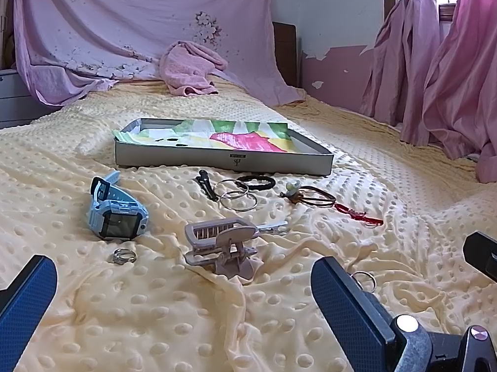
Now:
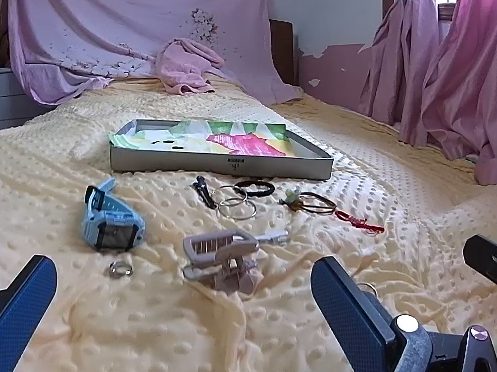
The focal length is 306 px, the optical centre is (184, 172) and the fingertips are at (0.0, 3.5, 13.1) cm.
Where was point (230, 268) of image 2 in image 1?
[230, 252]
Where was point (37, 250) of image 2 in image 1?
[44, 237]
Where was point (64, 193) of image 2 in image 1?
[70, 186]
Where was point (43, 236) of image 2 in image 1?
[49, 225]
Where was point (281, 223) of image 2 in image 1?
[282, 214]
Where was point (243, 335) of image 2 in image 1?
[242, 316]
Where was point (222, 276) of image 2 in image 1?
[222, 261]
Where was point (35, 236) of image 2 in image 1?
[42, 225]
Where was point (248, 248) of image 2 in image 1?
[248, 233]
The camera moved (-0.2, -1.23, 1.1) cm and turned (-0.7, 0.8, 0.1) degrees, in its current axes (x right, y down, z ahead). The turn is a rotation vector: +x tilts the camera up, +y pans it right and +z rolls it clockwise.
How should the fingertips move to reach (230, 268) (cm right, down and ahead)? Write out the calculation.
In image 1: (230, 252)
Lens distortion: too large to triangulate
Estimated depth ≈ 22.5 cm
Right of the camera ≈ 3.5 cm
Down from the camera ≈ 7.3 cm
Offset = (right, down, depth) − fingertips = (3.5, 7.3, 22.5) − (0.0, 3.5, 13.1) = (3.5, 3.8, 9.4) cm
Between the fingers? no
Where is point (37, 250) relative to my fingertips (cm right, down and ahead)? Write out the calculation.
In image 1: (44, 237)
Lens distortion: too large to triangulate
Estimated depth ≈ 24.1 cm
Right of the camera ≈ -12.9 cm
Down from the camera ≈ 6.9 cm
Offset = (right, down, depth) − fingertips = (-12.9, 6.9, 24.1) − (0.0, 3.5, 13.1) = (-12.9, 3.4, 11.0) cm
Between the fingers? no
